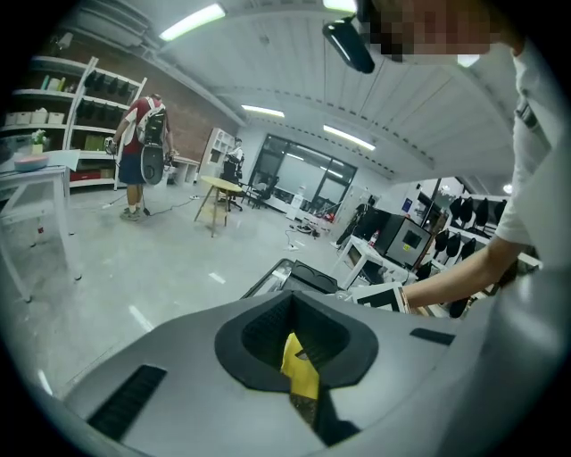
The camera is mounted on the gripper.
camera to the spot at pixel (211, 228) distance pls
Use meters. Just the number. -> 1.864
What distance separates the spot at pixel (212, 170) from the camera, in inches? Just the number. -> 144.6
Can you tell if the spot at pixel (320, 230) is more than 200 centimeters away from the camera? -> yes
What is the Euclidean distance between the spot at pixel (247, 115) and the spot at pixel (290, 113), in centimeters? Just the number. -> 182.7
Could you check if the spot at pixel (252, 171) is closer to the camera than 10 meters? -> yes
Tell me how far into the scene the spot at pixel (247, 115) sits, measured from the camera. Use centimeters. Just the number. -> 372.7
